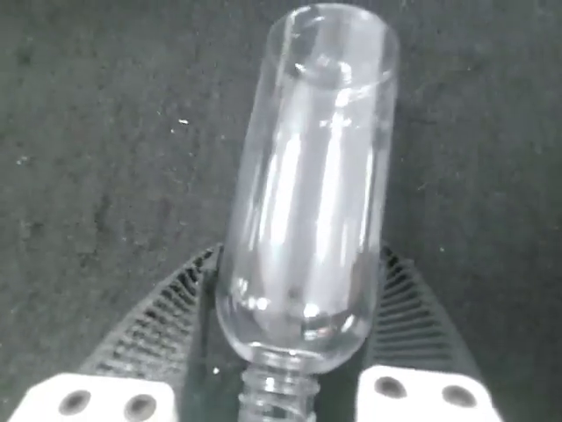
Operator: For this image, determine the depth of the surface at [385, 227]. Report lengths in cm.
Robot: 13.2 centimetres
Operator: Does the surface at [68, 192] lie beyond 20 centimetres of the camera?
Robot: no
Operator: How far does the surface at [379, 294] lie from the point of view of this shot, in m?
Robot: 0.121 metres
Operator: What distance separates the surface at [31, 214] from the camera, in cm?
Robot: 16.2 centimetres
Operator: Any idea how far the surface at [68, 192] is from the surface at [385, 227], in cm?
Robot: 12.3 centimetres
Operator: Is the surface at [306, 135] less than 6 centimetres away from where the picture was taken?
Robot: no
